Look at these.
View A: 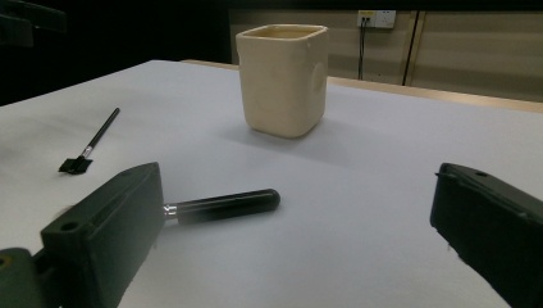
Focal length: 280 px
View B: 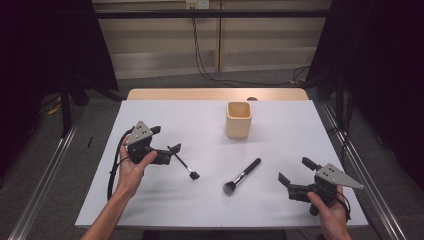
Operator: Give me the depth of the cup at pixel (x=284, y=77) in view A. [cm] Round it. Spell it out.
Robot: Twenty-seven centimetres.
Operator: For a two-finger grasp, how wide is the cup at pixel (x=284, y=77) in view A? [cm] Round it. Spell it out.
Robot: Ten centimetres.
